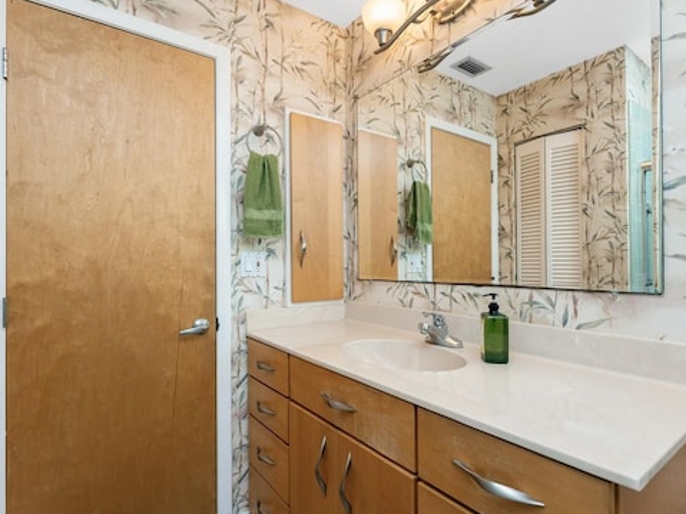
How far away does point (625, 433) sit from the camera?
0.69m

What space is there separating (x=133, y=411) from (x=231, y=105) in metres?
1.33

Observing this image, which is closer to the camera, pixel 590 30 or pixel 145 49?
pixel 590 30

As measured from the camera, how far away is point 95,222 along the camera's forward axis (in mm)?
1318

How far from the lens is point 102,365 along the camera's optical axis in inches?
52.8

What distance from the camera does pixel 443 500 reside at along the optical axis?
2.69ft

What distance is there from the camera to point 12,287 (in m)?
1.18

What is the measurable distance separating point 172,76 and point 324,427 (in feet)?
4.80

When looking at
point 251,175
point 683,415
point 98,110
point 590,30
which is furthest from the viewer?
point 251,175

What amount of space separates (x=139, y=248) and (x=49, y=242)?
0.28 m

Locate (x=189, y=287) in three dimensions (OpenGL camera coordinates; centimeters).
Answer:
(-64, -12, -152)

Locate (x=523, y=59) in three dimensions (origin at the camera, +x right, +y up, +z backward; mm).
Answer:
(617, 679, -1236)

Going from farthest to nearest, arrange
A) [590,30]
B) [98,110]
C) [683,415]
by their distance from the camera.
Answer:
[98,110]
[590,30]
[683,415]

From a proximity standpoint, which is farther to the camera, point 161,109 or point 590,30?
point 161,109

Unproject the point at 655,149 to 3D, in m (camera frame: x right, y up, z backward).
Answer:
(0.81, 0.28, -0.95)

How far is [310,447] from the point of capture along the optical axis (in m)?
1.24

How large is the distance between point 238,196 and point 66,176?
0.64 meters

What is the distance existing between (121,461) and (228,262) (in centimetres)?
83

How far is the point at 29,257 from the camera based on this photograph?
121 centimetres

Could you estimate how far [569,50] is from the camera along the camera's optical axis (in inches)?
44.2

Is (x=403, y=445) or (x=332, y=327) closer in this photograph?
(x=403, y=445)

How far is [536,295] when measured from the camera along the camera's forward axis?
1224 mm

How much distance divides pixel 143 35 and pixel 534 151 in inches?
60.1
